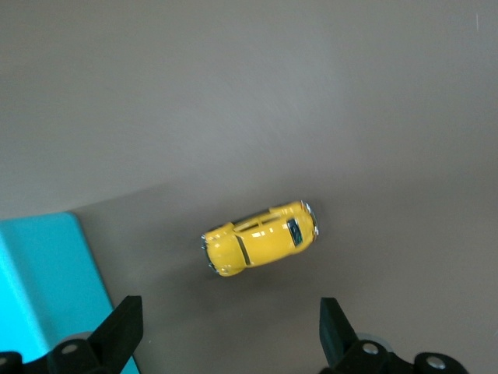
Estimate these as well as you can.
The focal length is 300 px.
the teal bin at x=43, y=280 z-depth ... 9.1 in.
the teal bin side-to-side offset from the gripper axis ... Left: 5.9 in.
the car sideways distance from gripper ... Right: 0.7 in.
